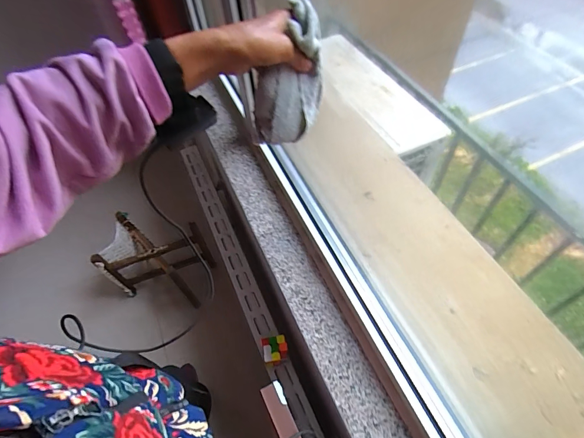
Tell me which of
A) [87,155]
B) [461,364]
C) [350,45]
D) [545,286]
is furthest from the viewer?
[350,45]

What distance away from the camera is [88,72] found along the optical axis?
0.309m

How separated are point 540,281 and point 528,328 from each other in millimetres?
643

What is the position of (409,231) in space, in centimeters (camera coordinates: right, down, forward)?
(27.2, 3.0, 79.3)

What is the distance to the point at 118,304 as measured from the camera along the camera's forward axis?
4.751 feet

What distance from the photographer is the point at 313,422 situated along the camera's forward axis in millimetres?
777

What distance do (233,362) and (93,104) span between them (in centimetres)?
124.8

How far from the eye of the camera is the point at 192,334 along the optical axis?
1403 mm

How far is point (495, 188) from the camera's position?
4.042ft

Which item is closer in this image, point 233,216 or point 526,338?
point 526,338

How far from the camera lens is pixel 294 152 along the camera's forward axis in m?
0.828

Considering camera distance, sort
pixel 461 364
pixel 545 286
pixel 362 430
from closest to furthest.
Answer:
pixel 362 430, pixel 461 364, pixel 545 286

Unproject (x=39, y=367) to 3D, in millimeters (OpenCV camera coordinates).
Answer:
(-173, 102, 239)

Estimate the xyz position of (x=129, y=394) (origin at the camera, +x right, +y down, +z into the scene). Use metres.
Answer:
(-0.128, 0.139, 0.273)

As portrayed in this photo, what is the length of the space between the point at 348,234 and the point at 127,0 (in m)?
0.996

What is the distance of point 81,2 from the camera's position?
1137mm

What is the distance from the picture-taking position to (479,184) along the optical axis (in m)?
1.300

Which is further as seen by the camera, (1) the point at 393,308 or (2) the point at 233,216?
(2) the point at 233,216

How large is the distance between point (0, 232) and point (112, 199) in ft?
4.208

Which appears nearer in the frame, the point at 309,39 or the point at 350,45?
the point at 309,39

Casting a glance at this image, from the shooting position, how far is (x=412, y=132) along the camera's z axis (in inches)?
49.37

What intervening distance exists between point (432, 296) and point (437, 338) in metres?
0.088

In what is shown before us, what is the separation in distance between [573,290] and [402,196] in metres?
0.706
